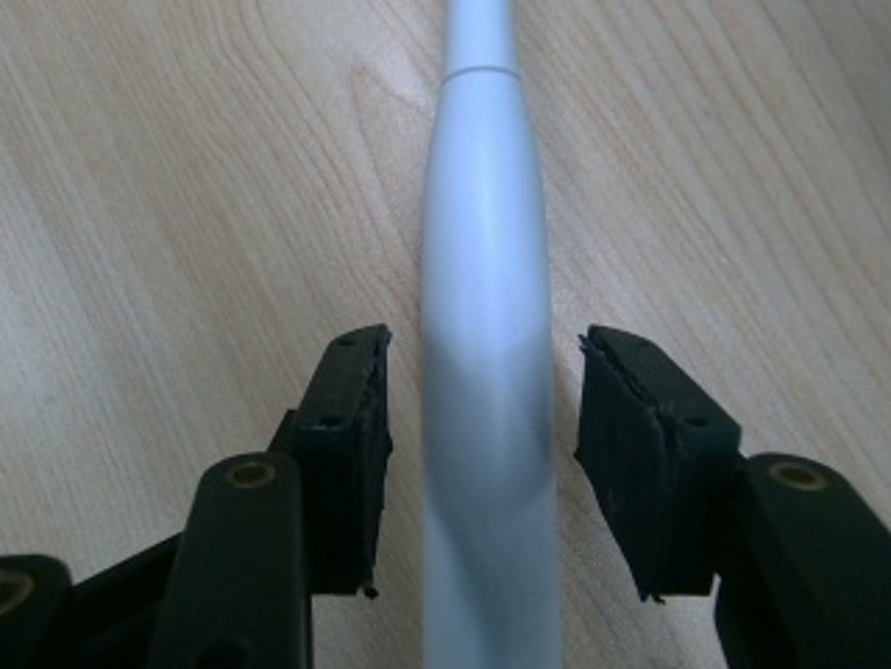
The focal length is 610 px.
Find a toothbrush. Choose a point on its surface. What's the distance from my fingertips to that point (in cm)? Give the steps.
Where the fingertips would meet: pixel (484, 369), depth ≈ 11.2 cm
Toothbrush: pixel (491, 556), depth ≈ 9.0 cm
Ahead = object depth − fingertip depth = 9.0 − 11.2 = -2.2 cm
Right of the fingertips ≈ -0.1 cm
Down from the fingertips ≈ 2.7 cm
Straight-line distance = √(ahead² + right² + down²) = √((-2.2)² + (-0.1)² + 2.7²) = 3.5 cm
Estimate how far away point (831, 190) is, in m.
0.129
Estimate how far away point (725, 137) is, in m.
0.130
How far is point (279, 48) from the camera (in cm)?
13.5
